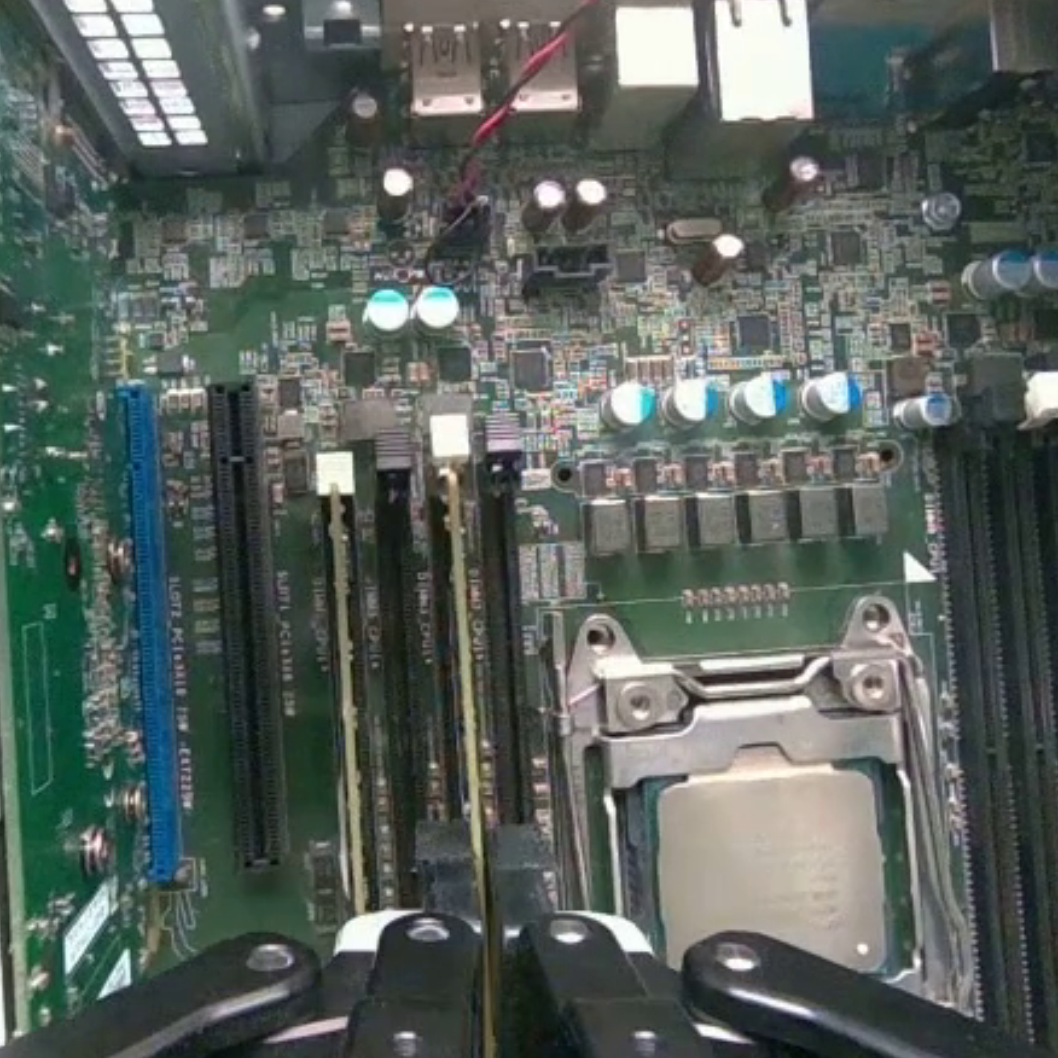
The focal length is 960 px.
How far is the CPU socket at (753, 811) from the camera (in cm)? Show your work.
True span: about 7.6 cm
Edges: (567, 825), (943, 798)
Span in the image = sqrt((943 - 567)^2 + (825 - 798)^2) = 377 px
Depth = focal length * true span / span in the image = 960 * 7.6 / 377 = 19.4 cm
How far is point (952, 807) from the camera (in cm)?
19.1
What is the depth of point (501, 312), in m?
0.189
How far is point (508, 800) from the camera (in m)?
0.179
